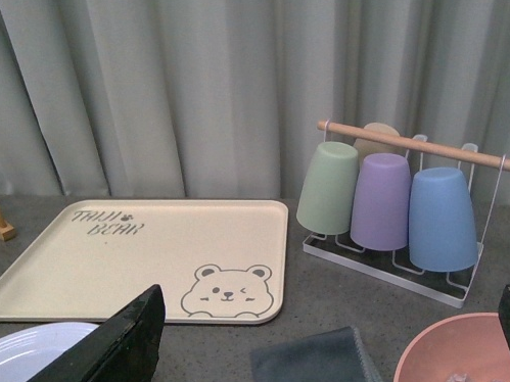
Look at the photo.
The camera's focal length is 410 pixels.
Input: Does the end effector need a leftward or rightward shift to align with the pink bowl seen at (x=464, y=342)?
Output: right
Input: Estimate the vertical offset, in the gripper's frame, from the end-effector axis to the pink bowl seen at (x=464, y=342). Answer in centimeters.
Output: 21.5 cm down
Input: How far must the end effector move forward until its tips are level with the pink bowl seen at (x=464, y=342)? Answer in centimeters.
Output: 17.3 cm
